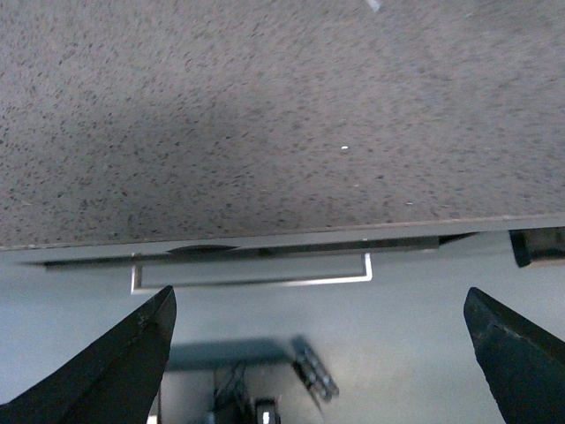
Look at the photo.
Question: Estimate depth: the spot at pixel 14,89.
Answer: 0.210 m

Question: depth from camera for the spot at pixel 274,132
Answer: 0.206 m

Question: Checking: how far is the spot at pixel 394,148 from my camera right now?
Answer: 0.206 m

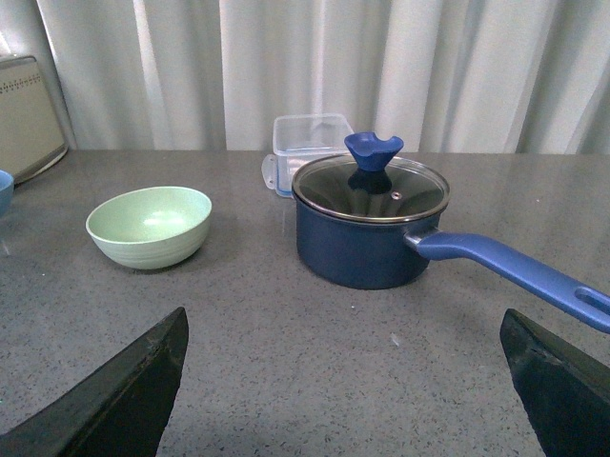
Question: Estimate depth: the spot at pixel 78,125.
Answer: 0.753 m

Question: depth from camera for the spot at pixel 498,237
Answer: 0.498 m

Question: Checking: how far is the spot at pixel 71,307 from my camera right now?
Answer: 0.377 m

